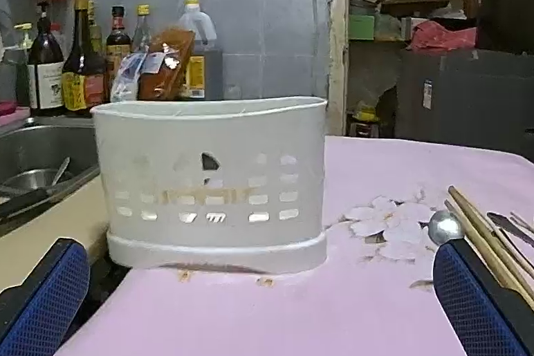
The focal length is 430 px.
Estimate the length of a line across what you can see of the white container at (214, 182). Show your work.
True size ≈ 17.6 cm
Edges: (105, 190), (323, 184)
Size in the image = √((323 − 105)² + (190 − 184)²) = 218 px
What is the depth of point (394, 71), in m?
2.210
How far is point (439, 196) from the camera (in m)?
0.457
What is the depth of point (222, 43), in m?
1.017
